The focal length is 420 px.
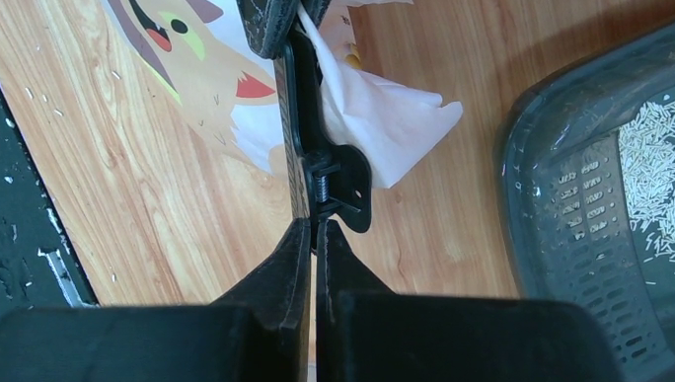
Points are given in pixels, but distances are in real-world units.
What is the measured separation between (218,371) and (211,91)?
0.17 metres

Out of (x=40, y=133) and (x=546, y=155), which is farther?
(x=40, y=133)

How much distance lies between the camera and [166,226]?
330mm

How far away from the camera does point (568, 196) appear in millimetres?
268

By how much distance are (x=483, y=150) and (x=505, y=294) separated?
0.416 ft

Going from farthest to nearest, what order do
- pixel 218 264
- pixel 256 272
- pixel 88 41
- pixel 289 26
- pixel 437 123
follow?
pixel 218 264, pixel 88 41, pixel 437 123, pixel 289 26, pixel 256 272

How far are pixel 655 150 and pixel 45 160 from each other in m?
0.47

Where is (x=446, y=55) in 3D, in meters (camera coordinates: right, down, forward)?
(0.079, -0.099, 0.311)

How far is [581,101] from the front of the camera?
0.25 meters

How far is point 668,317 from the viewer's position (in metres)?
0.37

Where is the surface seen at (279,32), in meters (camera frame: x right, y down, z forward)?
(-0.017, -0.045, 0.119)

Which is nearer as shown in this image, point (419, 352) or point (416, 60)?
point (419, 352)

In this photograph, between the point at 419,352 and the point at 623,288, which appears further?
the point at 623,288

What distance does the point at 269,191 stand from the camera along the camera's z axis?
0.33m

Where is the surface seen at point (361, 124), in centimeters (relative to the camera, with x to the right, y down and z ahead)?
(0.7, -2.0, 13.0)

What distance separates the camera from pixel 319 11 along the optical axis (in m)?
0.12

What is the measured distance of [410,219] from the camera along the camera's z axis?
13.53 inches

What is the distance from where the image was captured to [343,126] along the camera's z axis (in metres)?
0.13

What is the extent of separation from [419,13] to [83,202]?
293mm

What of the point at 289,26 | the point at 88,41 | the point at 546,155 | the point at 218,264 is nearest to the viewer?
the point at 289,26

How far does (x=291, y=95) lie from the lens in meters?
0.13

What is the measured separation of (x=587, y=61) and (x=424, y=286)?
20.3cm

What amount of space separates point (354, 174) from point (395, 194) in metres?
0.20
